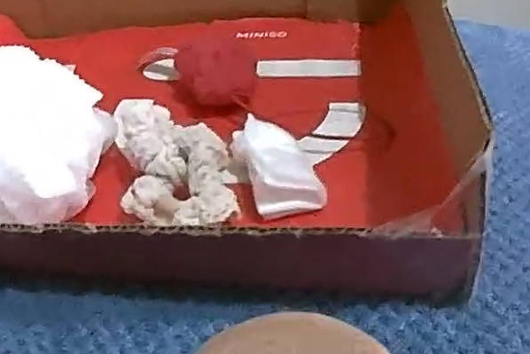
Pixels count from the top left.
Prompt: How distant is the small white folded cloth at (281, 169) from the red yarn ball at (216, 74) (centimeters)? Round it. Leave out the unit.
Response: 9

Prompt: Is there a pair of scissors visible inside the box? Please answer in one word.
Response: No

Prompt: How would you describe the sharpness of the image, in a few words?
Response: Somewhat soft and slightly blurry

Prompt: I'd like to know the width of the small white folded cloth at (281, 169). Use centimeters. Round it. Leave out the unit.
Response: 3

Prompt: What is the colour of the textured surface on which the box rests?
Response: The textured surface is blue.

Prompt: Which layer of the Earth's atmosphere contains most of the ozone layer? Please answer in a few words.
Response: The stratosphere

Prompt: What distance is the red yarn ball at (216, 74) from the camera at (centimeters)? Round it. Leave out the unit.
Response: 27

